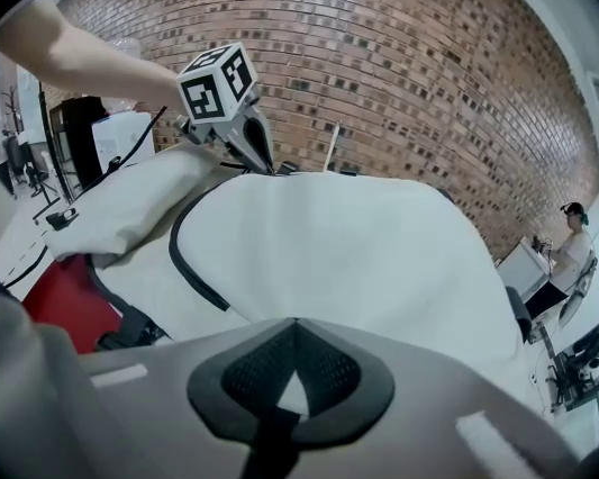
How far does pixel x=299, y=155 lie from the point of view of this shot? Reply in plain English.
From where the picture was taken, pixel x=299, y=155 is about 37.8 inches away.
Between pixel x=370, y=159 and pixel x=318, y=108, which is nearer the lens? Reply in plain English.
The nearer to the camera, of pixel x=318, y=108 and pixel x=370, y=159, is pixel x=318, y=108.
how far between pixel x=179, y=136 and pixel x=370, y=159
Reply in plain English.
A string stretched from pixel x=179, y=136 to pixel x=370, y=159 would measure 49.6 inches.
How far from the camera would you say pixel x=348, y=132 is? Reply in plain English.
Seen from the camera, pixel x=348, y=132 lies at a depth of 33.0 inches.
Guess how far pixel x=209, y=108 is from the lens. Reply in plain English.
The photo places pixel x=209, y=108 at a depth of 5.4 inches.
